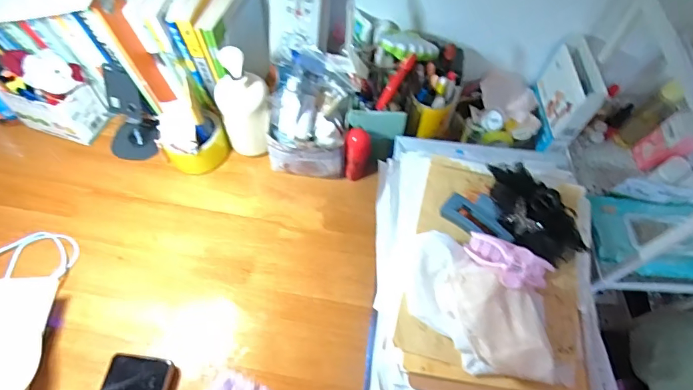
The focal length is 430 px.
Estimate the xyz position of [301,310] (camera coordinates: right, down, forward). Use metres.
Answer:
(-0.061, 0.156, 0.589)

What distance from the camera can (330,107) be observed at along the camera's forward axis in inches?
23.60

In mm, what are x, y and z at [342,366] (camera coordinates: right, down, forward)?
(-5, 219, 554)

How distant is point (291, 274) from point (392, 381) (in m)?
0.22

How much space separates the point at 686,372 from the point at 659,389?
43 mm

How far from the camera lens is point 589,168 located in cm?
69.2

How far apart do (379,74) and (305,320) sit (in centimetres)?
36.2

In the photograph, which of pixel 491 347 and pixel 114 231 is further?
pixel 114 231

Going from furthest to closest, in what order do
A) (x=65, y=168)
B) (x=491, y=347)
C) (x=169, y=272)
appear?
(x=65, y=168) > (x=169, y=272) > (x=491, y=347)

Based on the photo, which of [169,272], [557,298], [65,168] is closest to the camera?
[557,298]

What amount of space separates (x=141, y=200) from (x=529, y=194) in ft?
1.77

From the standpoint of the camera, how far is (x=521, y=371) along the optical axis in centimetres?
41.4

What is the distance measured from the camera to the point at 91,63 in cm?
63.6

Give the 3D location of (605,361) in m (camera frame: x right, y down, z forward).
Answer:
(0.281, 0.181, 0.471)

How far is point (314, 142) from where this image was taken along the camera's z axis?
60.3cm

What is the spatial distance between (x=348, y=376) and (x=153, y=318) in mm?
269

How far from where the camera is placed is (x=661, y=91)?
634 millimetres

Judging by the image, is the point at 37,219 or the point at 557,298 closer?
the point at 557,298

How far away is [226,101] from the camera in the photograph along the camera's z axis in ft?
2.01

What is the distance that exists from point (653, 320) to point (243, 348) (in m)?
0.62

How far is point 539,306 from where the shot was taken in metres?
0.46

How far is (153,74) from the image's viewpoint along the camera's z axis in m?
0.64

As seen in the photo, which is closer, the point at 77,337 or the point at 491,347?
the point at 491,347
